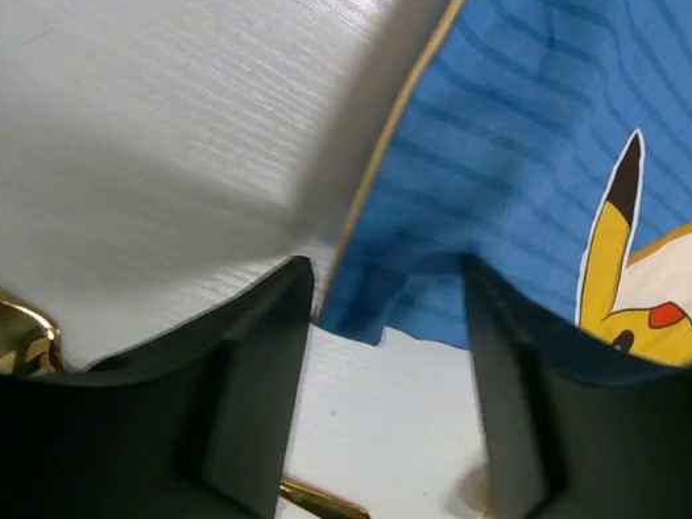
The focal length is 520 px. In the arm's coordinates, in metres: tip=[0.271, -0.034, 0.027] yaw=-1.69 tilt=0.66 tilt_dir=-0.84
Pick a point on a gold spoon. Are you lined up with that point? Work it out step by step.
Gold spoon: at (20, 337)
Where the gripper would land if it went straight down: (380, 260)
Gap right in the image ≈ -0.091 m
Gap up in the image ≈ -0.004 m
Image right, in the arm's axes = (cos(yaw), sin(yaw)) = (cos(-1.69), sin(-1.69)) = (-0.119, -0.993)
Image up, in the arm's axes = (-sin(yaw), cos(yaw)) = (0.993, -0.119)
Move = gap right × image right + gap up × image up = -0.091 × (-0.119, -0.993) + (-0.004) × (0.993, -0.119) = (0.007, 0.091) m
New position = tip + move = (0.271, -0.034) + (0.007, 0.091) = (0.278, 0.057) m
Distance to move = √(0.007² + 0.091²) = 0.091 m
Lined up (within 0.02 m)? 0.091 ≥ 0.02, so no
